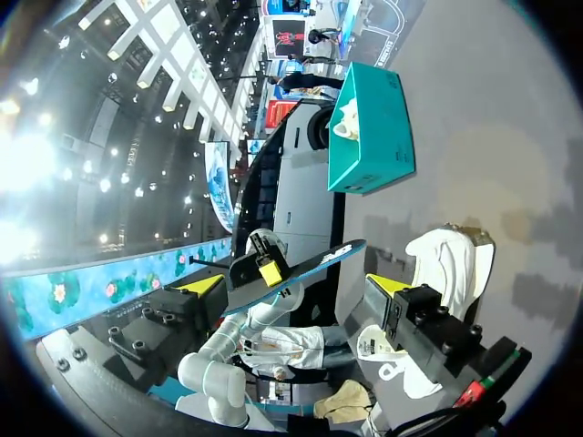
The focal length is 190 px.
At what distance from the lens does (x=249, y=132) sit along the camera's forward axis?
22.194 feet

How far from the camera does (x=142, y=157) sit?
4.105m

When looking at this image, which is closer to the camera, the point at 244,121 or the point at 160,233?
the point at 160,233

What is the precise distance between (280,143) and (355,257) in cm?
234.1

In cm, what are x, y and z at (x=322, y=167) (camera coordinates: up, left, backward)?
(61.9, -39.3, -274.3)

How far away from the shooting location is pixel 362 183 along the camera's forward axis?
540 mm

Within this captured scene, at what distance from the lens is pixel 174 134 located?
5076 millimetres

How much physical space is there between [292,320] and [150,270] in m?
4.897

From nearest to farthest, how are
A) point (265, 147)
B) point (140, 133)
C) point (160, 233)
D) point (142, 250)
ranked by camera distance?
point (265, 147)
point (140, 133)
point (142, 250)
point (160, 233)

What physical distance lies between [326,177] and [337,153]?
2039mm

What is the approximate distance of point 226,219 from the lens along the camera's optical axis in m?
6.271

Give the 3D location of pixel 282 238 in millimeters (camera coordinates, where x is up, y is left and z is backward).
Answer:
(-395, 181, -2666)

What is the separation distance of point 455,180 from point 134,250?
6368 millimetres

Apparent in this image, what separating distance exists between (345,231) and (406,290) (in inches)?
34.88

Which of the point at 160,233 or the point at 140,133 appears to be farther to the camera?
the point at 160,233

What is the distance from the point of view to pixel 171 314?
58 millimetres

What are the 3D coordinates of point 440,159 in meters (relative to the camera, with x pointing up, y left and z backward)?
(0.093, -0.269, -0.276)

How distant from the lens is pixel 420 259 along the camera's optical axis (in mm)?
215

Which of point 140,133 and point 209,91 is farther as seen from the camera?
point 209,91

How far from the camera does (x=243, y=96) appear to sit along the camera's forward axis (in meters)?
6.699

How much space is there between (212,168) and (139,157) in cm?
269.2

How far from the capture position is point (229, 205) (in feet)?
20.608

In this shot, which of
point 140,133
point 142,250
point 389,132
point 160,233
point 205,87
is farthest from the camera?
point 205,87
